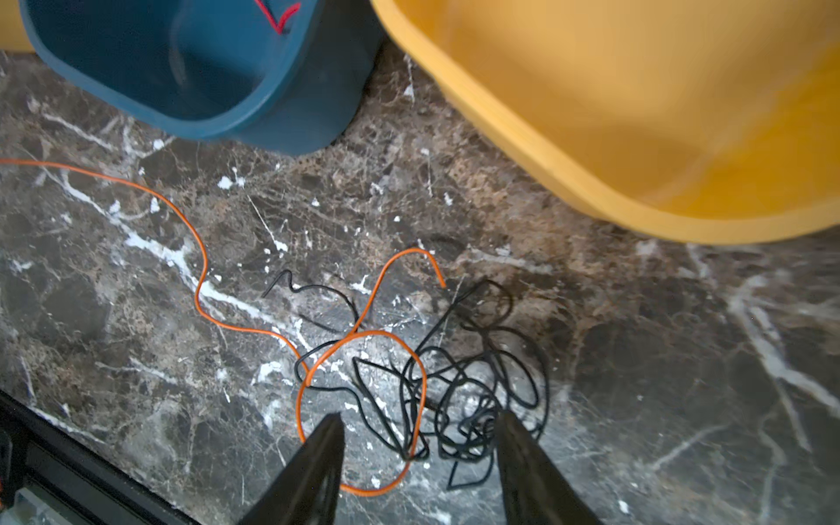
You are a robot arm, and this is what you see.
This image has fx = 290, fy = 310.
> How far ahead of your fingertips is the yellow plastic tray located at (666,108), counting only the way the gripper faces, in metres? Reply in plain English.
Around 0.075 m to go.
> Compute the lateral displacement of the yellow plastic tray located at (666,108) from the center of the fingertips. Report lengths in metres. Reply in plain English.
Around 0.106 m to the right.
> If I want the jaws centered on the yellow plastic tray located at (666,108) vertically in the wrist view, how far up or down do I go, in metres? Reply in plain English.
It's 0.085 m up.
